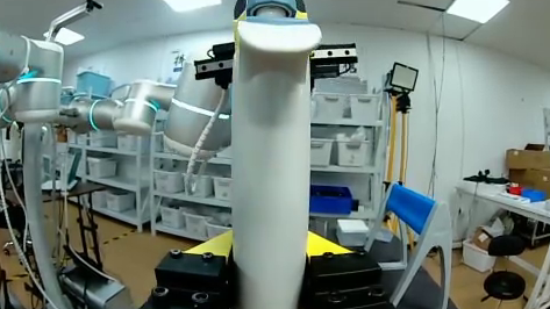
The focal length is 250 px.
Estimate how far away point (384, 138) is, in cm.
200.2
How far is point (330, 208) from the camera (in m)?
2.051
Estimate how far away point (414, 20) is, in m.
2.251
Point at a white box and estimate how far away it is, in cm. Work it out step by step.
Pixel: (351, 150)
Endpoints: (337, 153), (368, 153)
Size in the image = 368 - 337 = 31 px
Real size ≈ 27.0 cm
Distance from the camera = focal length × real size / size in the image = 250 × 27.0 / 31 = 217.7 cm
